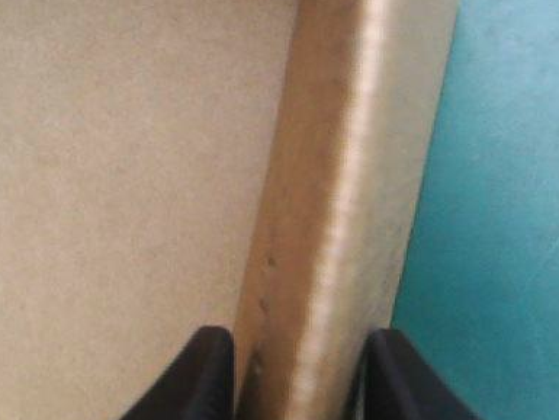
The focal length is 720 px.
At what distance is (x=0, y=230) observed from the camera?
0.677 feet

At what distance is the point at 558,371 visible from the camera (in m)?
0.173

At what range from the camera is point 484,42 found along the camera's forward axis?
17.4 centimetres

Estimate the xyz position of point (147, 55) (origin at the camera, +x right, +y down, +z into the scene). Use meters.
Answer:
(-0.035, -0.041, 0.191)

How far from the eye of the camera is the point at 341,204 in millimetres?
92

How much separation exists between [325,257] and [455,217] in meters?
0.093

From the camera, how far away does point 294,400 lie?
0.309 ft

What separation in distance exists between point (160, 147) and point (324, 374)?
112 mm

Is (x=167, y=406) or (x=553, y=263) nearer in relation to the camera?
(x=167, y=406)

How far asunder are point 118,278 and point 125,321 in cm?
1.2

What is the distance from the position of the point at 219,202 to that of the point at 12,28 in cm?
7.7

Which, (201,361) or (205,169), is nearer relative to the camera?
(201,361)

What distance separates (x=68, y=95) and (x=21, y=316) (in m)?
0.064

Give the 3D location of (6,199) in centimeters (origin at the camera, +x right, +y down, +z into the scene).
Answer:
(-7.7, -0.3, 20.5)

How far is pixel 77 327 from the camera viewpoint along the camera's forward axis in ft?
0.663

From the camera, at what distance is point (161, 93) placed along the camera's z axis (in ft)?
0.627

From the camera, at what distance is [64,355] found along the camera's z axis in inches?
8.01

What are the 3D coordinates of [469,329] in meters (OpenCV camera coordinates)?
(0.047, 0.030, 0.178)

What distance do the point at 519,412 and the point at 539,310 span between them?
25 millimetres

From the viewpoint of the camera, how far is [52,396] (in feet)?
0.673

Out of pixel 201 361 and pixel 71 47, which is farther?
pixel 71 47
